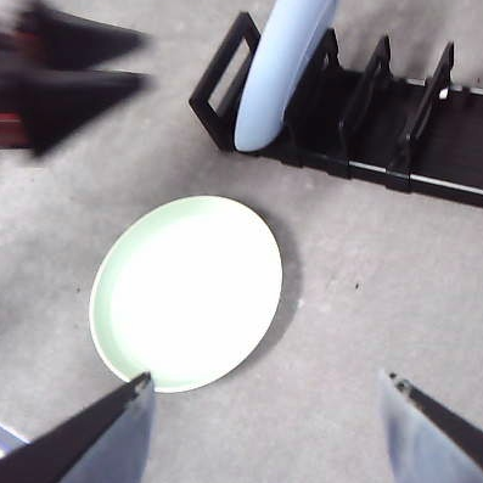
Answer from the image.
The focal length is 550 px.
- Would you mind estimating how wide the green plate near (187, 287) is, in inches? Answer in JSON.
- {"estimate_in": 7.8}
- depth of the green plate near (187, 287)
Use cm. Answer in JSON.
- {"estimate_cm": 54.8}
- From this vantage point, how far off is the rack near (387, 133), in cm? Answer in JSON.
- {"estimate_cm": 53.3}
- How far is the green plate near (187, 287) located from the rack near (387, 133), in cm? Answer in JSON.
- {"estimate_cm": 24.8}
